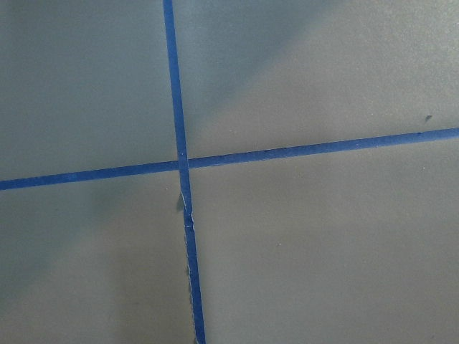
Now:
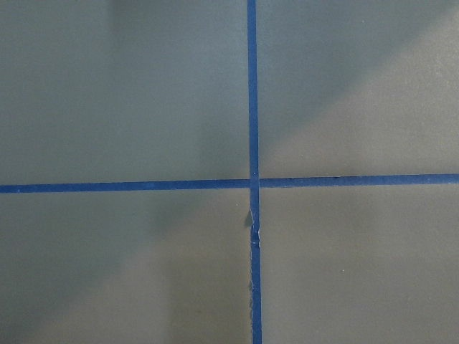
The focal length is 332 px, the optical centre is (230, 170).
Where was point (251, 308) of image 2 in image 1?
[190, 293]
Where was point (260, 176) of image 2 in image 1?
[189, 156]
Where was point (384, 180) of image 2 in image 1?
[314, 149]
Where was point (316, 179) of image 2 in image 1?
[247, 154]
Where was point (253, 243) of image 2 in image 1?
[187, 226]
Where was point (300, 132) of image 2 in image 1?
[227, 106]
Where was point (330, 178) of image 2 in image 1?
[261, 152]
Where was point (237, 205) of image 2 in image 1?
[167, 189]
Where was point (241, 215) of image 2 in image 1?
[172, 199]
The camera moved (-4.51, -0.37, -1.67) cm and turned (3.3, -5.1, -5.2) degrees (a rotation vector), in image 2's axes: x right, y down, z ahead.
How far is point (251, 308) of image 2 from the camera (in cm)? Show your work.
Match in image 1: (190, 293)
Lens distortion: small
Without the rotation = (190, 293) rotated by (-3.3, 5.1, 5.2) degrees = (207, 311)
Shift in x = 207 - 251 = -44 px
Pixels from centre = 207 - 230 = -23 px
Depth = (focal length × move right - pixels from centre × move ahead) / shift = (332 × (-4.51) - (-23) × (-1.67)) / (-44) = (-1497.32 - 38.41) / (-44) = -1535.73 / (-44) = 34.9 cm
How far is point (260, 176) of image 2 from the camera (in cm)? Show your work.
Match in image 1: (189, 156)
Lens distortion: small
Without the rotation = (189, 156) rotated by (-3.3, 5.1, 5.2) degrees = (219, 173)
Shift in x = 219 - 260 = -41 px
Pixels from centre = 219 - 230 = -11 px
Depth = (focal length × move right - pixels from centre × move ahead) / shift = (332 × (-4.51) - (-11) × (-1.67)) / (-41) = (-1497.32 - 18.37) / (-41) = -1515.69 / (-41) = 37.0 cm
